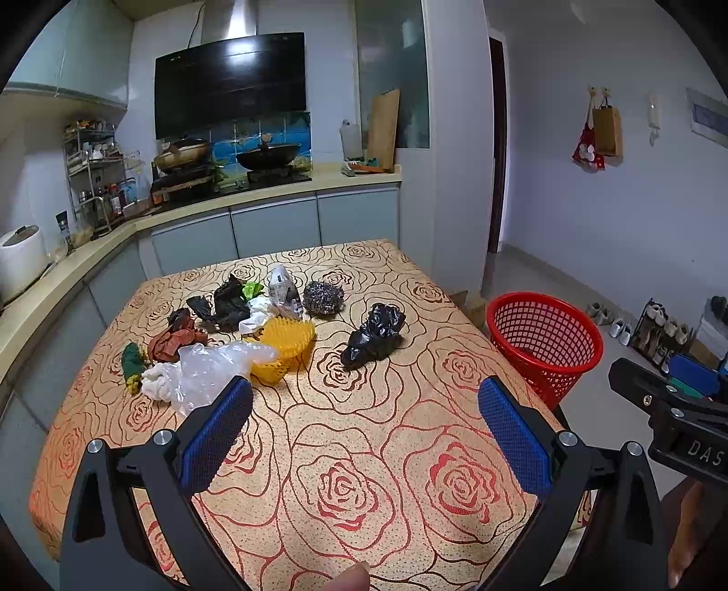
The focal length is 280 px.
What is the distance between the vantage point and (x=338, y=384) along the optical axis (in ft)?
0.96

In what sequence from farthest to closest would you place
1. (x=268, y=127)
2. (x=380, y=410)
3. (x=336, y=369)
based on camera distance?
(x=268, y=127) > (x=336, y=369) > (x=380, y=410)

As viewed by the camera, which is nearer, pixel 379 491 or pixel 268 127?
pixel 379 491

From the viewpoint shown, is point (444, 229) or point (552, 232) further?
point (552, 232)

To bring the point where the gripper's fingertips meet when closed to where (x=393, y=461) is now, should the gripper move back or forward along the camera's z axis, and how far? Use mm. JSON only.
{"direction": "forward", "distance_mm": 81}

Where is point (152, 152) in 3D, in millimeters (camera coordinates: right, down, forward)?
(-1194, -844, 1067)

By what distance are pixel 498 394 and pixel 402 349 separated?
247mm

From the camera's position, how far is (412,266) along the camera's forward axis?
541 millimetres

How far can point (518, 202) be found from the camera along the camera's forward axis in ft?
6.75

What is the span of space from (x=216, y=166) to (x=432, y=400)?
1618 millimetres

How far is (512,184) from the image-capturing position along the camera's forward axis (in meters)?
2.05

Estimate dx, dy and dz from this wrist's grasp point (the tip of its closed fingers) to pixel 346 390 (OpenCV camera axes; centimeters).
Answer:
(-1.9, 5.9, 15.5)

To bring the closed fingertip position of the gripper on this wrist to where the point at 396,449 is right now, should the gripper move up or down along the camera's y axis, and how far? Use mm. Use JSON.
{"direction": "down", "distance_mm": 95}

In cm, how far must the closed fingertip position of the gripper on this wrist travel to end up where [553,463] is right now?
9.3

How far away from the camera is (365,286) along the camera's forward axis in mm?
481

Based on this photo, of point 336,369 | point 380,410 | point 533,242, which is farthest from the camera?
point 533,242

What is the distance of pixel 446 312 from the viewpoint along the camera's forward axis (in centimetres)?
40.3

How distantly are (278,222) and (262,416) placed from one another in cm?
96.3

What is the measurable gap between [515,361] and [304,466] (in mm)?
284

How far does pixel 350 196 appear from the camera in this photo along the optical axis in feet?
3.71

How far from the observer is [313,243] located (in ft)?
3.85

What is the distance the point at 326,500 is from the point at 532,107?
2.55m

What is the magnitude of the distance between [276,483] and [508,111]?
270.8cm

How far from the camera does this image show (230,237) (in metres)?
1.03

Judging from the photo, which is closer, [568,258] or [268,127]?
[268,127]

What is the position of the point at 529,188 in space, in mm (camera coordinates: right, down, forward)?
(1369, -937, 1887)

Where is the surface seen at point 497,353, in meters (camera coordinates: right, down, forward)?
(0.167, 0.063, 0.319)
